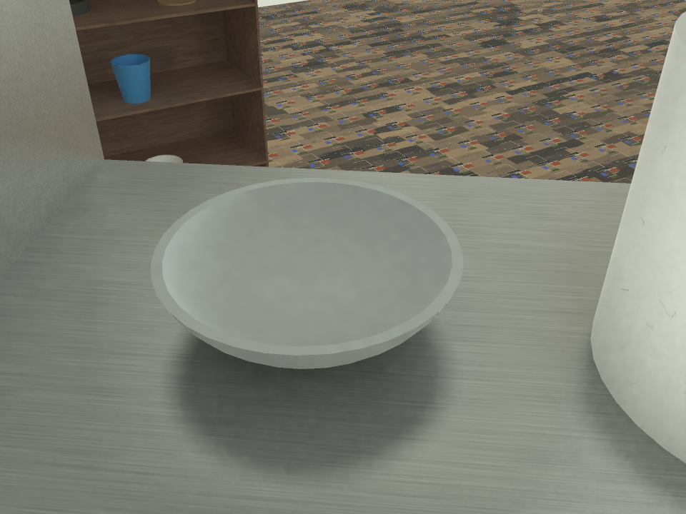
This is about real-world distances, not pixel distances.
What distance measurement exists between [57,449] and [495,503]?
0.099 metres

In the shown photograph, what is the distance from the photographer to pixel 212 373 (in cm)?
17.6

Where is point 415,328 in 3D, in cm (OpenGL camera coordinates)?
(1.7, -1.7, -15.8)

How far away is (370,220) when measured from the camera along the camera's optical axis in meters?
0.214

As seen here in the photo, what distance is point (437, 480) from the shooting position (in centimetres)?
14.8

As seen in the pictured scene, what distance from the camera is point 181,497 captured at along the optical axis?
0.475 ft

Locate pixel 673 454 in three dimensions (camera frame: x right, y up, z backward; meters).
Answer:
(0.076, -0.045, -0.154)

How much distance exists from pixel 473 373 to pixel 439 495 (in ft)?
0.128

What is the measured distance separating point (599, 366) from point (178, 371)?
11.0 centimetres

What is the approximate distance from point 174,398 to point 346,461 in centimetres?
4.7

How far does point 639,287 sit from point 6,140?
0.186m

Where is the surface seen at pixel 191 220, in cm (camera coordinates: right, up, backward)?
(-4.5, 1.1, -20.0)

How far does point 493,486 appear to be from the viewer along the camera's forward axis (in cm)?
14.7

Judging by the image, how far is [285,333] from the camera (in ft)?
0.600

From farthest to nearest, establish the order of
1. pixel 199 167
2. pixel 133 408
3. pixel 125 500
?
pixel 199 167, pixel 133 408, pixel 125 500

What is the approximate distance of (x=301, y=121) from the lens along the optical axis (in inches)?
121.29

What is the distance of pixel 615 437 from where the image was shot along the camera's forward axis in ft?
0.519

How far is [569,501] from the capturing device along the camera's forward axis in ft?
0.473

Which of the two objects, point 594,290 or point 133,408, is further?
point 594,290

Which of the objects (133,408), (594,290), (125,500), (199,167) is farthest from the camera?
(199,167)

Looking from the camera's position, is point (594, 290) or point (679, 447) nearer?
point (679, 447)

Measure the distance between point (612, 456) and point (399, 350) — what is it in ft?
0.190
